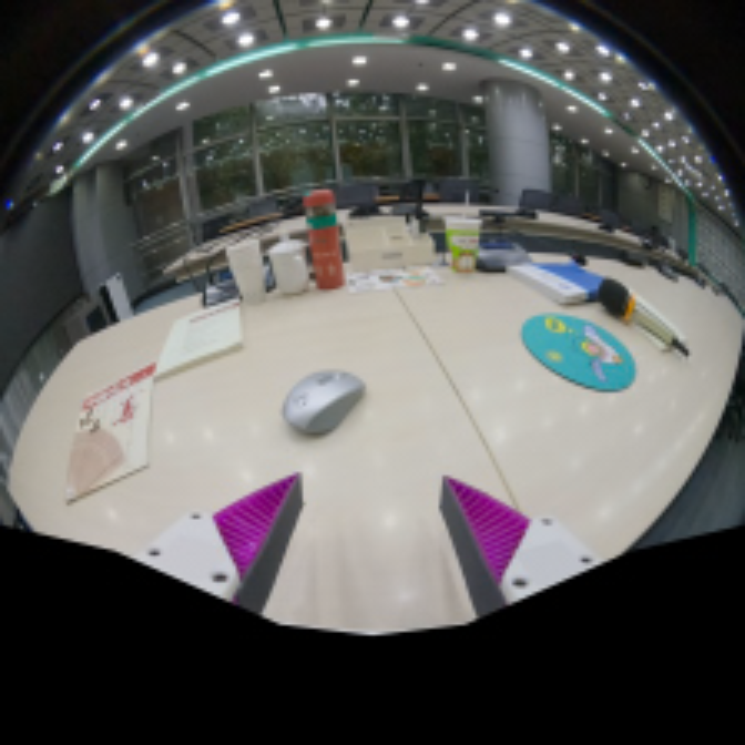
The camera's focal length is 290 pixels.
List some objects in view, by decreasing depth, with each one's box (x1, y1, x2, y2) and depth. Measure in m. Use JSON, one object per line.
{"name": "beige box", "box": [343, 216, 436, 273], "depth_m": 0.715}
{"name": "white mug", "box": [269, 239, 309, 293], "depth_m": 0.578}
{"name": "green and white cup", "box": [446, 216, 482, 273], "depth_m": 0.577}
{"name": "blue and white book", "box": [509, 263, 602, 303], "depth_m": 0.545}
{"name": "red bottle", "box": [303, 190, 346, 289], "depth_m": 0.519}
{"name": "round teal mouse pad", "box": [522, 316, 635, 392], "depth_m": 0.367}
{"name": "silver computer mouse", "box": [283, 369, 366, 436], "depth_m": 0.290}

